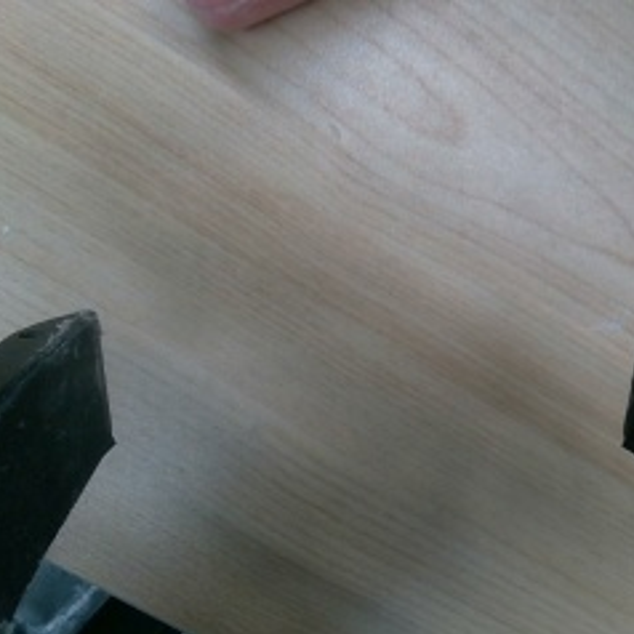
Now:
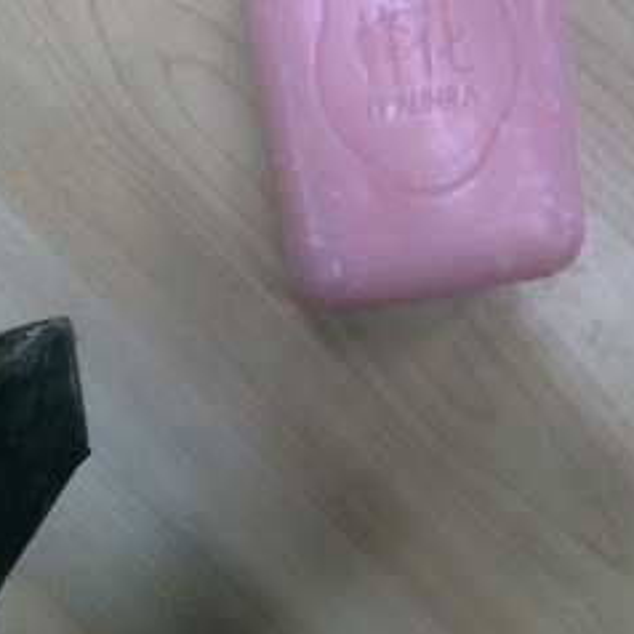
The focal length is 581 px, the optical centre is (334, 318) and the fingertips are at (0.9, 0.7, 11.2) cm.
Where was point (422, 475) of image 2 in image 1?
[403, 220]
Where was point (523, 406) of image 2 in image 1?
[490, 107]
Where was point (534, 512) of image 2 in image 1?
[536, 230]
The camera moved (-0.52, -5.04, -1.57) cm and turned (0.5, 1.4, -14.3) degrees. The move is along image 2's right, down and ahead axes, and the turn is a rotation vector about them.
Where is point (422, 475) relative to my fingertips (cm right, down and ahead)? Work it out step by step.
Same point in image 1: (403, 220)
Lens distortion: small
Without the rotation = (403, 220) rotated by (-0.5, -1.4, 14.3) degrees = (410, 244)
Shift in y = 244 - 475 = -231 px
Pixels from centre = 244 - 318 = -74 px
Depth = (focal length * move down - pixels from centre * move ahead) / shift = (581 * (-5.04) - (-74) * (-1.57)) / (-231) = (-2928.24 - 116.18) / (-231) = -3044.42 / (-231) = 13.2 cm
Right of the camera = (x - centre x) * depth / focal length = (422 - 334) * 13.2 / 581 = 2.0 cm
Down from the camera = (y - centre y) * depth / focal length = (475 - 318) * 13.2 / 581 = 3.6 cm
Offset = (right, down, depth) - fingertips = (2.0, 3.6, 13.2) - (0.9, 0.7, 11.2) = (1.1, 2.9, 2.0) cm
Between the fingers? no
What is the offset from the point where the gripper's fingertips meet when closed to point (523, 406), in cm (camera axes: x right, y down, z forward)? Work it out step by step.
Same point in image 1: (490, 107)
Lens distortion: small
Without the rotation = (490, 107) rotated by (-0.5, -1.4, 14.3) degrees = (521, 157)
Shift in y = 157 - 406 = -249 px
Pixels from centre = 157 - 318 = -161 px
Depth = (focal length * move down - pixels from centre * move ahead) / shift = (581 * (-5.04) - (-161) * (-1.57)) / (-249) = (-2928.24 - 252.77) / (-249) = -3181.01 / (-249) = 12.8 cm
Right of the camera = (x - centre x) * depth / focal length = (523 - 334) * 12.8 / 581 = 4.2 cm
Down from the camera = (y - centre y) * depth / focal length = (406 - 318) * 12.8 / 581 = 1.9 cm
Offset = (right, down, depth) - fingertips = (4.2, 1.9, 12.8) - (0.9, 0.7, 11.2) = (3.3, 1.2, 1.6) cm
Between the fingers? maybe
